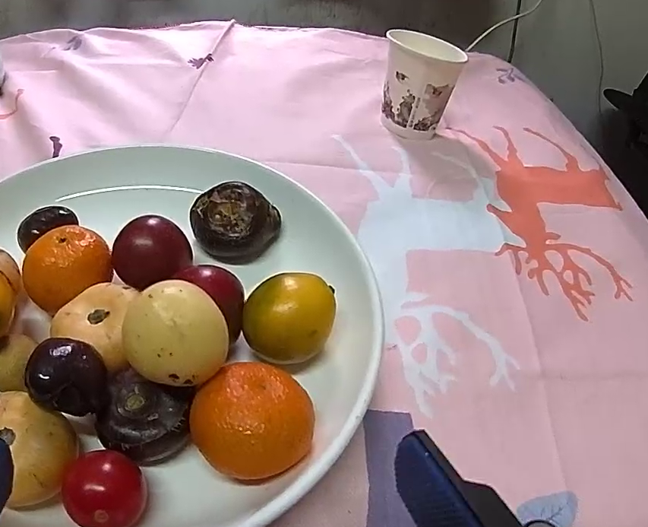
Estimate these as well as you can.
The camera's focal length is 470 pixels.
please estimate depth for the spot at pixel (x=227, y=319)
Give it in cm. 18.9
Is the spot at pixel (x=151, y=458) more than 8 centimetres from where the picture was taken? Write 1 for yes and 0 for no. 1
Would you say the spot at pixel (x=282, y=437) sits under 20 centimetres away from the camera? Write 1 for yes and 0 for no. 1
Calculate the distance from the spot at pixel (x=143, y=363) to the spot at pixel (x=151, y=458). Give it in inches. 1.6
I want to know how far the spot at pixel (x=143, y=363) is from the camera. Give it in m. 0.148
